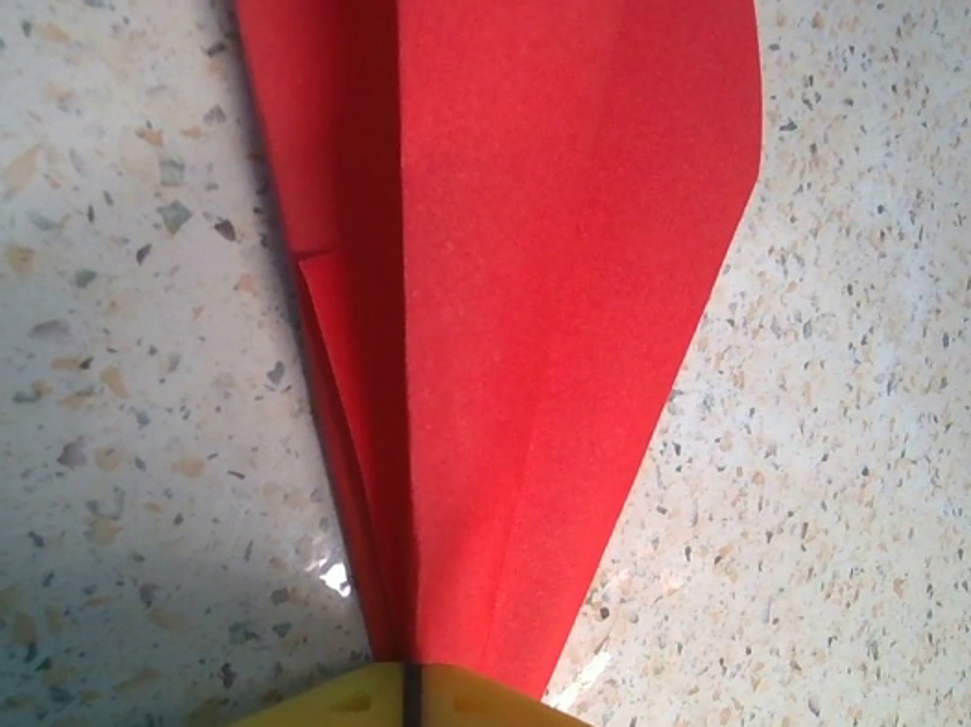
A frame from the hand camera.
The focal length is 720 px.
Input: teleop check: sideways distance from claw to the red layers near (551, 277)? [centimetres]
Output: For the red layers near (551, 277): 1.8 centimetres to the right.
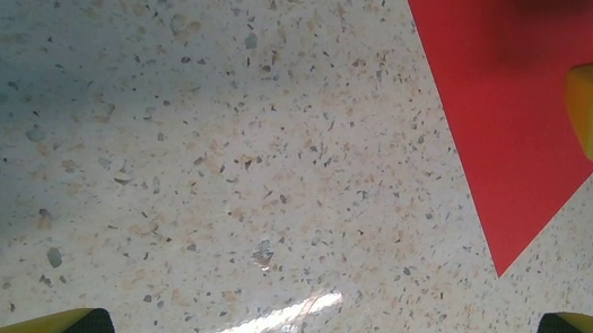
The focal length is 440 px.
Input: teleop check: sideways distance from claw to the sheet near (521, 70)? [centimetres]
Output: For the sheet near (521, 70): 9.9 centimetres to the right.
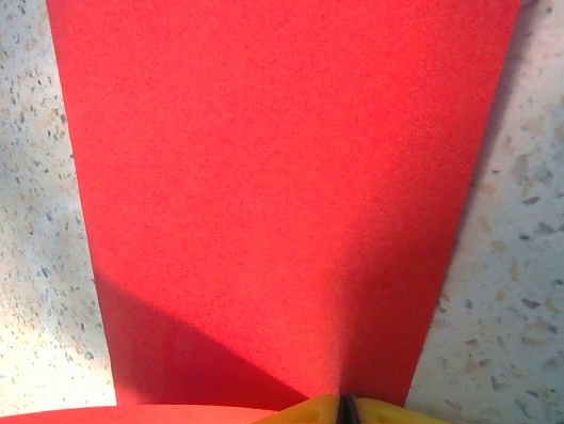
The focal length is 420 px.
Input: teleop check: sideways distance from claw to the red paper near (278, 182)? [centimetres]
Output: For the red paper near (278, 182): 1.5 centimetres to the left.
